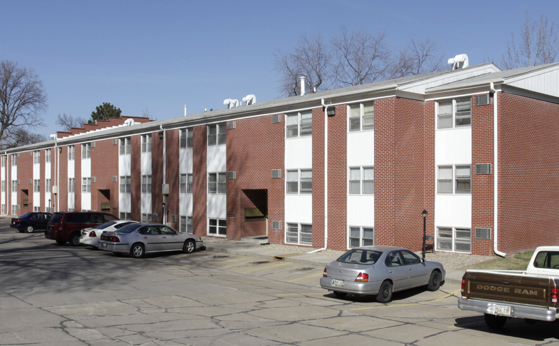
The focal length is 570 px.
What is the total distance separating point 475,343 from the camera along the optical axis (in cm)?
1031

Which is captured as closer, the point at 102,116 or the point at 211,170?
the point at 211,170

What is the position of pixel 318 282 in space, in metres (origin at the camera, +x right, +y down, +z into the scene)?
(1.28, 3.54, 18.52)

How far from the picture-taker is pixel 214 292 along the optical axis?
1589 cm

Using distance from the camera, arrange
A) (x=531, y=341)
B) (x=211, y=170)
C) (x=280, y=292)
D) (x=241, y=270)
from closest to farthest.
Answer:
(x=531, y=341), (x=280, y=292), (x=241, y=270), (x=211, y=170)

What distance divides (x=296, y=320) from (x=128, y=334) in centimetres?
351

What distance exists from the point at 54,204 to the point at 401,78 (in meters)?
36.2

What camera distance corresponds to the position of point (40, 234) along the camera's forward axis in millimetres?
38510

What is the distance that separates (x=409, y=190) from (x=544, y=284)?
13303 mm

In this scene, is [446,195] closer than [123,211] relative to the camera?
Yes

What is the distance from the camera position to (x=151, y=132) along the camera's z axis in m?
38.8

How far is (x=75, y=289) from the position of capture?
15909mm

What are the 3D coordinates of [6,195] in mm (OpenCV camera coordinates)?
(-29166, 2391, 63061)

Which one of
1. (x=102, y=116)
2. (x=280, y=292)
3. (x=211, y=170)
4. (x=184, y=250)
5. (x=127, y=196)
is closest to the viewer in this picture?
(x=280, y=292)

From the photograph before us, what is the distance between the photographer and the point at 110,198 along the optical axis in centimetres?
4384

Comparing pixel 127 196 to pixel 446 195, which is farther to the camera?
pixel 127 196

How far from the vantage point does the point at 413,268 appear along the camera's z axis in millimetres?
15825

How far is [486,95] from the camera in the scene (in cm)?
2209

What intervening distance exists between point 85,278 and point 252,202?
14.3 meters

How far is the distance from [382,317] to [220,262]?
37.9ft

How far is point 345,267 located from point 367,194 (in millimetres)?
9303

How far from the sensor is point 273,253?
25365mm

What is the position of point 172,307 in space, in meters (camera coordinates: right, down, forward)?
(-2.49, 3.12, 13.46)
